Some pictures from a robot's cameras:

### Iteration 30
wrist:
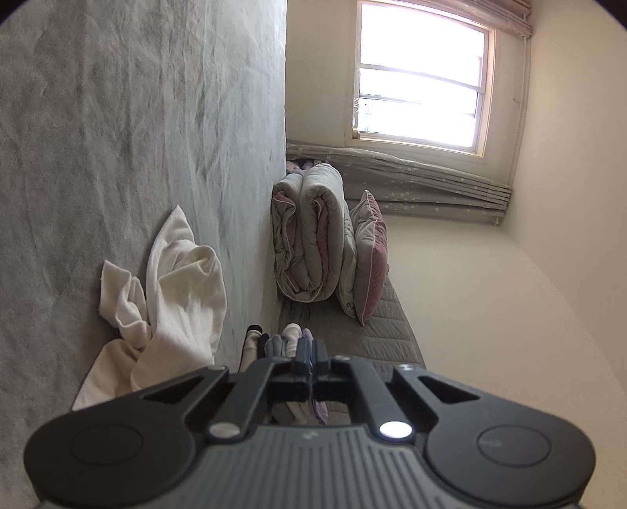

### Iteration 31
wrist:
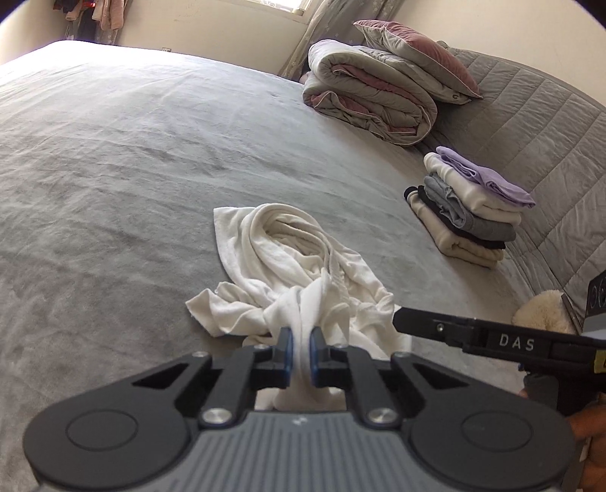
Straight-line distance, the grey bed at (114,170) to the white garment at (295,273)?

26.7 cm

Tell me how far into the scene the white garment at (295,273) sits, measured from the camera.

24.3 cm

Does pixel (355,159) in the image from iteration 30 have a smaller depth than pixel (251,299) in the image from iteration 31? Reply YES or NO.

NO

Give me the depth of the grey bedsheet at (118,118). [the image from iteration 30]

16.2 cm


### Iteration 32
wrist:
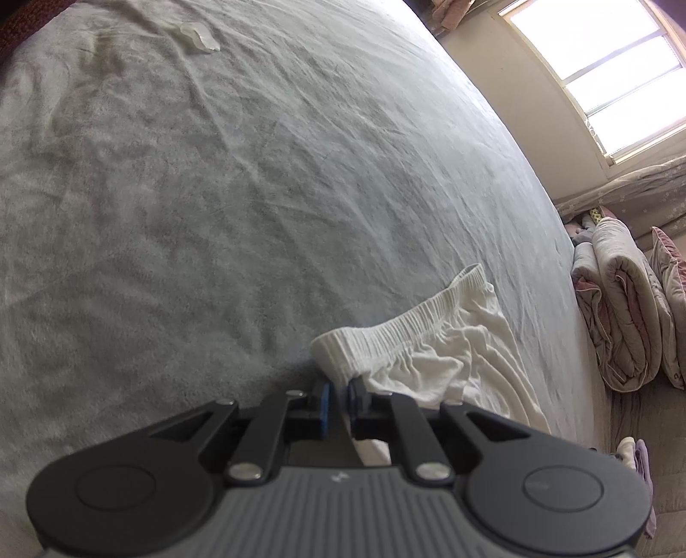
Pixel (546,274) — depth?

57.7 cm

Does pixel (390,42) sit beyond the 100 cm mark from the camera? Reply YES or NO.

NO

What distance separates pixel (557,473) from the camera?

5.1 cm


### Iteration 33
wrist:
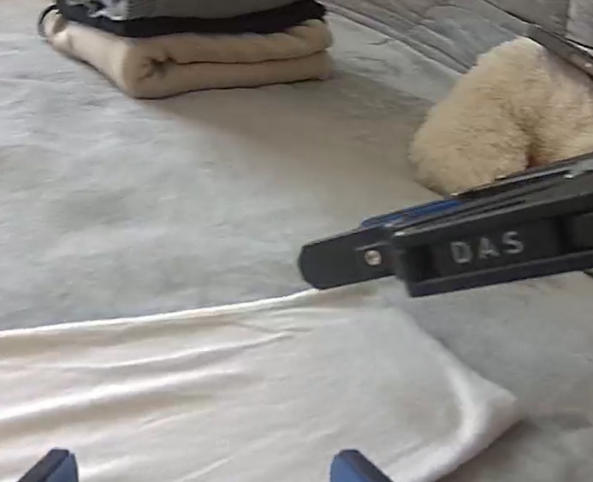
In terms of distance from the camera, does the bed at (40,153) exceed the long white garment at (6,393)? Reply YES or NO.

YES

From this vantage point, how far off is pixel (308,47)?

51.9 cm

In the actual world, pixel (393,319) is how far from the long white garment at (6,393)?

16.4 cm

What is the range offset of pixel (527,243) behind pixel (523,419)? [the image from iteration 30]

217.3 cm

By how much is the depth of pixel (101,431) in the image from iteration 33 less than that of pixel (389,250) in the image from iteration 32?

5.6 cm


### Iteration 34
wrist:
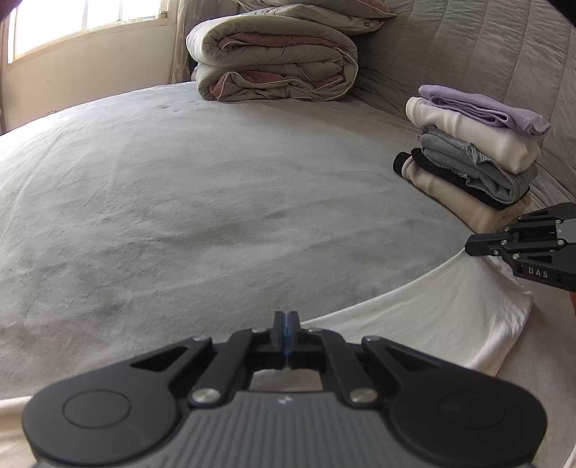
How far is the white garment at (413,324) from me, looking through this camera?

17.9 cm

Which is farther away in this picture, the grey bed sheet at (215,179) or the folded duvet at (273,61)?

The folded duvet

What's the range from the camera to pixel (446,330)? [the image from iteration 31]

15.4 cm


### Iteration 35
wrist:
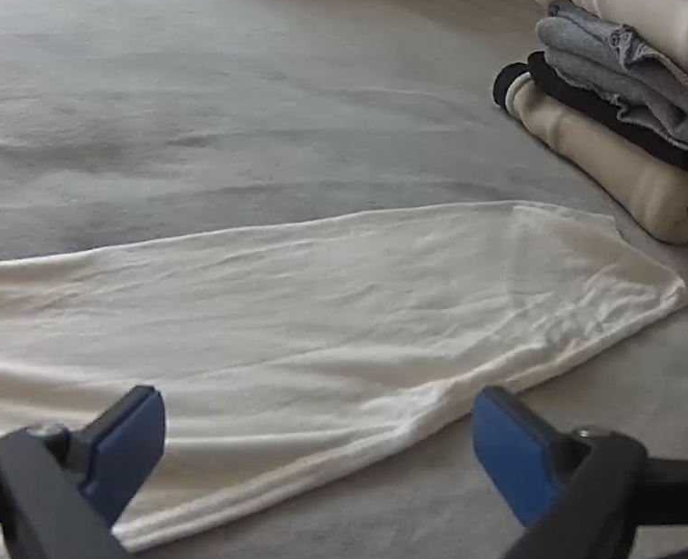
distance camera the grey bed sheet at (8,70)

39.3 cm

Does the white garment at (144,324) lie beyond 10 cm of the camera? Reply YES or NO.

YES

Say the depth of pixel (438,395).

23.6 cm

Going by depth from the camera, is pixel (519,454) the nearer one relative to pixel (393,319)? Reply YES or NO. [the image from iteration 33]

YES

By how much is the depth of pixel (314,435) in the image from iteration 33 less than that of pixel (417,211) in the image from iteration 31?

33.1 cm

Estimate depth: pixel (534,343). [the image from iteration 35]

26.6 cm

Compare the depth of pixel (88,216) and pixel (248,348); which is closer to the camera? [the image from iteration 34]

Pixel (248,348)

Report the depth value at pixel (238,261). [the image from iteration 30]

59.0 cm

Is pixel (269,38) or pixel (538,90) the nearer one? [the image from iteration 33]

Pixel (538,90)

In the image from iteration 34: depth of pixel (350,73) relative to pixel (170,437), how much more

65.7 cm

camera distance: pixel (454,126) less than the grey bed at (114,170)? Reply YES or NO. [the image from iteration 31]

NO

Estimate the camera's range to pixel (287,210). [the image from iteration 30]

106.4 cm

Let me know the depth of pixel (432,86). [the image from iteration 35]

47.8 cm

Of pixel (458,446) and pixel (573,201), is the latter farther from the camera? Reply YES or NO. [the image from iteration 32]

YES

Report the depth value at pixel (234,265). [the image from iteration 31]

25.3 cm

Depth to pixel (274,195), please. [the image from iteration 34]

28.5 cm

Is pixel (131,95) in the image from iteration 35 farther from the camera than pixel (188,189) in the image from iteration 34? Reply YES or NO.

YES

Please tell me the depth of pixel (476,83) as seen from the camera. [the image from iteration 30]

204.8 cm

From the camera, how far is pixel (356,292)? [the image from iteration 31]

27.4 cm

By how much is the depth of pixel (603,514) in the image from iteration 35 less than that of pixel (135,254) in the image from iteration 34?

12.4 cm

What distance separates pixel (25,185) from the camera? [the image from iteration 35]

29.6 cm

